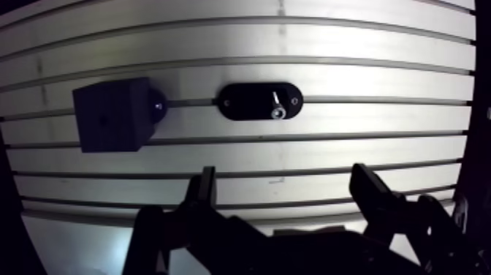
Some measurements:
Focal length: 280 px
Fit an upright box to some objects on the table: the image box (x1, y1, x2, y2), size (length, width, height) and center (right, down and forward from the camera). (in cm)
1. dark blue box: [73, 78, 155, 152]; [7.9, 7.6, 7.1]; [-15.1, -3.2, 31.0] cm

